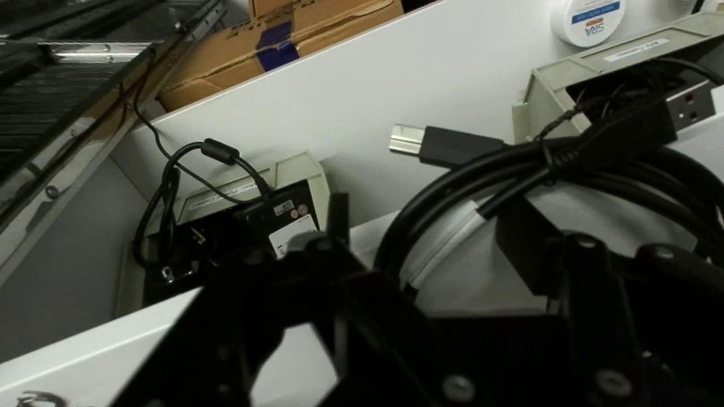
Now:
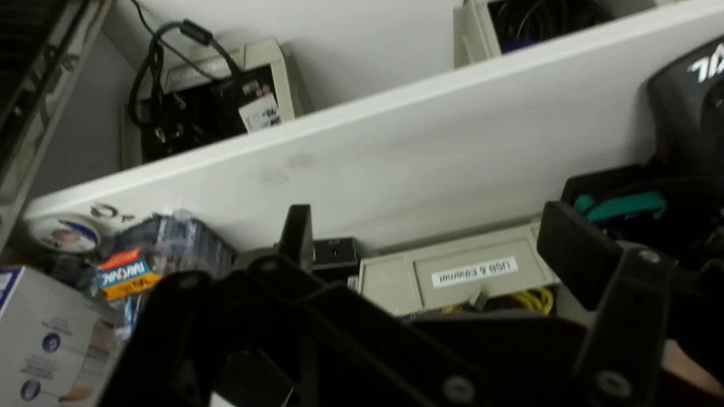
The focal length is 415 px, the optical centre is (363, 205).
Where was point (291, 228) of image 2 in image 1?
on the gripper
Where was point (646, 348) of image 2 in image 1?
on the gripper
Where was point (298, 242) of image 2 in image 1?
on the gripper
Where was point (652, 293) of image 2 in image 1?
on the gripper
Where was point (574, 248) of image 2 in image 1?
on the gripper
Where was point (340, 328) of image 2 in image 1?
on the gripper
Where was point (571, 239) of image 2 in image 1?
on the gripper
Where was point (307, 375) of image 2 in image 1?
on the gripper
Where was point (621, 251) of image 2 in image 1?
on the gripper
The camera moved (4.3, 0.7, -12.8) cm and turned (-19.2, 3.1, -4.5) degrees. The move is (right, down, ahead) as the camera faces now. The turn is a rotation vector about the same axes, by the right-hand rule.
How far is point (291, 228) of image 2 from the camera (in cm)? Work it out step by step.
In image 1: it moves with the camera, so can't triangulate
Depth by eye ≈ 13.8 cm
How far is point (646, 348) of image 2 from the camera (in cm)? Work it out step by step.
In image 1: it moves with the camera, so can't triangulate
Depth by eye ≈ 7.4 cm
